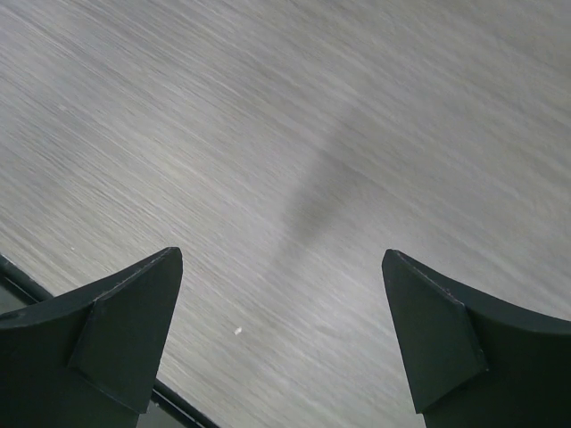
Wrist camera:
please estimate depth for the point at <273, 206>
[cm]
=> The point at <273, 206> sits about 32.2 cm away.
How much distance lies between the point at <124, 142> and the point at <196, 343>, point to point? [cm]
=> I'd say 21.1 cm.
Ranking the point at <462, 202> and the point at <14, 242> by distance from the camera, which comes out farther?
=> The more distant is the point at <14, 242>.
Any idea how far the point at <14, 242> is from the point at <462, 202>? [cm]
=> Roughly 45.0 cm.
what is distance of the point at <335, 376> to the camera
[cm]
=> Depth: 32.5 cm.
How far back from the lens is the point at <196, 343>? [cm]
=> Roughly 34.5 cm from the viewpoint.
